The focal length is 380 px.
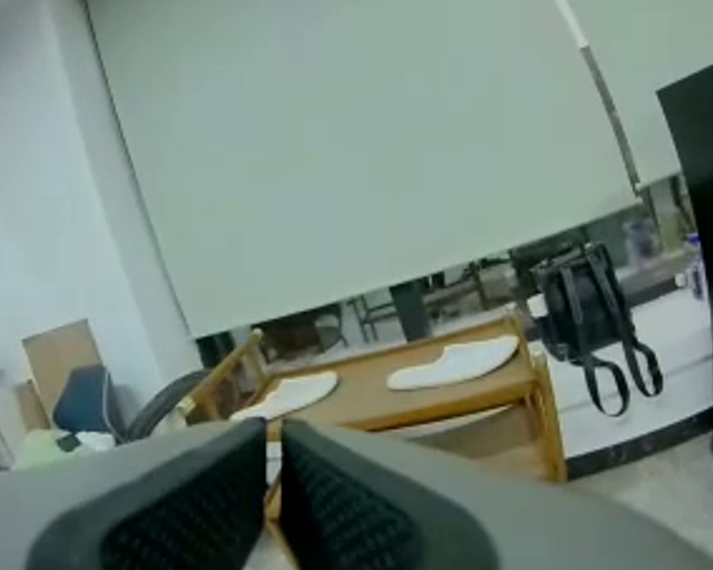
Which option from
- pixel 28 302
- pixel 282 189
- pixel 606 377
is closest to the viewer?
pixel 606 377

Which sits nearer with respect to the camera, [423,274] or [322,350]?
[423,274]

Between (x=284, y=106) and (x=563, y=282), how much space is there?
1.09m

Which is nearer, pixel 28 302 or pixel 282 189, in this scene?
pixel 282 189

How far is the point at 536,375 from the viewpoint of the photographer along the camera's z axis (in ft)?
2.12

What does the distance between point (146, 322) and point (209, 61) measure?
3.572 feet

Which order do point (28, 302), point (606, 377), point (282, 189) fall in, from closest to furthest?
point (606, 377), point (282, 189), point (28, 302)

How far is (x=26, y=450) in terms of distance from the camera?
1.09 m

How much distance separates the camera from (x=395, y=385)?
2.701 ft

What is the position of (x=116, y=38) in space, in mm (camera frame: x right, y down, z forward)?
(-1071, -1136, 1290)

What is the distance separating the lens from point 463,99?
114.6cm

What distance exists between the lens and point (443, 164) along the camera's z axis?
1.21 m

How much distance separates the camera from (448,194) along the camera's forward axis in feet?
4.03

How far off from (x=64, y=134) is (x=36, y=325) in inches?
39.85

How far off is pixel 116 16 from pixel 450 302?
207.7 cm

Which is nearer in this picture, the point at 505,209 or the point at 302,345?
the point at 505,209

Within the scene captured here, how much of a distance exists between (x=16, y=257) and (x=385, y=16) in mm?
2052

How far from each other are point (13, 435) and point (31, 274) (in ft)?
3.32

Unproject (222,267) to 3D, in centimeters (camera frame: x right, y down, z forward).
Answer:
(-53.1, -6.4, 144.0)

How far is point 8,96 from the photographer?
49.02 inches

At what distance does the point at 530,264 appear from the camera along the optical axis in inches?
61.43

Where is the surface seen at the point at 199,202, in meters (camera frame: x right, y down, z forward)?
(-0.622, -0.328, 1.396)

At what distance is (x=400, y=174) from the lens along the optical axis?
1.24 meters
